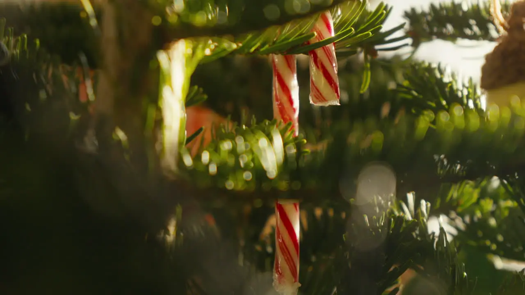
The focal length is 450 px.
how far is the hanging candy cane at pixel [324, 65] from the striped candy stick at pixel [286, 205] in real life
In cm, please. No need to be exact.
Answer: 7 cm
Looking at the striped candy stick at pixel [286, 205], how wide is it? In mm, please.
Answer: 10 mm
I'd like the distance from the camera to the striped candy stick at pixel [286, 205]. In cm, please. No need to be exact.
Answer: 21 cm
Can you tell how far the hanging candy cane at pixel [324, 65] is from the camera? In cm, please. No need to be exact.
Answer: 20 cm
